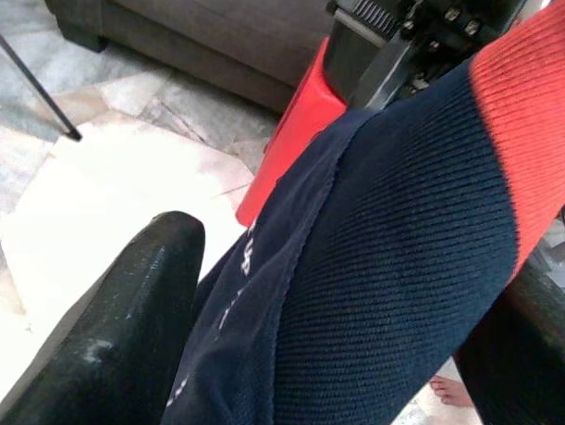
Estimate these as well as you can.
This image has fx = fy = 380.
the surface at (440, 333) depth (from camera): 6 centimeters
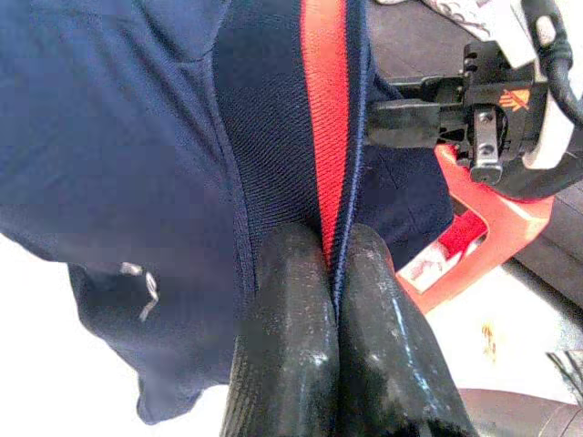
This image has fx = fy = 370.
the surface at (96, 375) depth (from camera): 68 centimeters
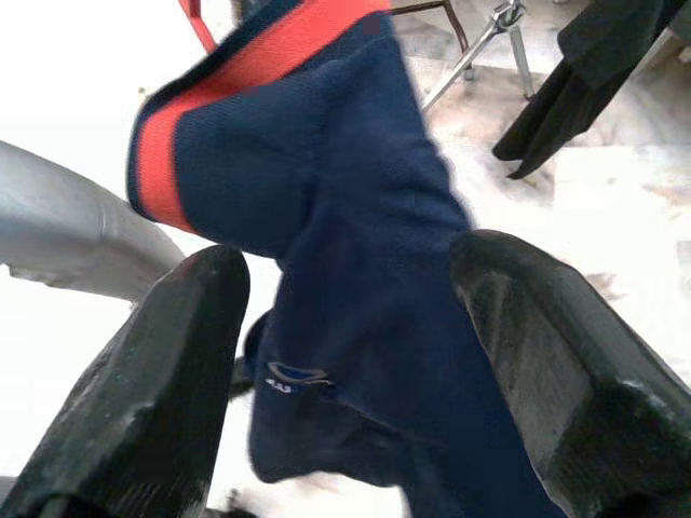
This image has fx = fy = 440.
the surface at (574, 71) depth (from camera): 73 centimeters
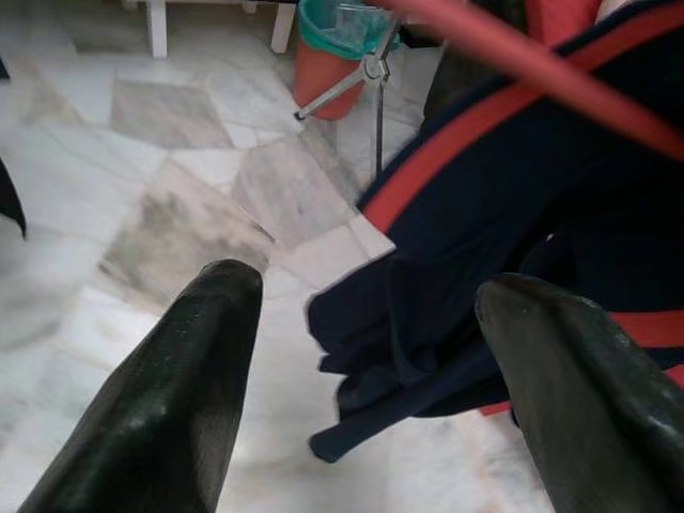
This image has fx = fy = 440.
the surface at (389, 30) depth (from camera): 91 centimeters
